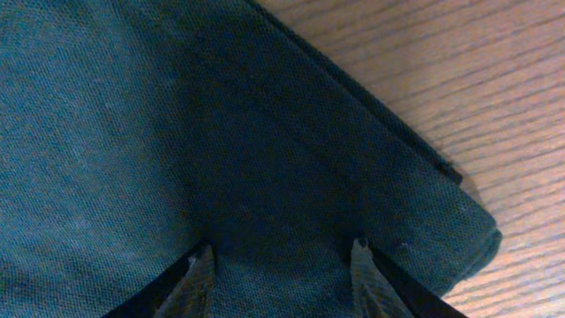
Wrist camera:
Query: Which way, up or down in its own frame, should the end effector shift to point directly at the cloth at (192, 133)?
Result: Up
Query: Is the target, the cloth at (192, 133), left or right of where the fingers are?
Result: Left
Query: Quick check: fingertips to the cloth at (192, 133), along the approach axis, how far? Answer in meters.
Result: 0.01 m
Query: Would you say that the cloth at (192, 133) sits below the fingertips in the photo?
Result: No
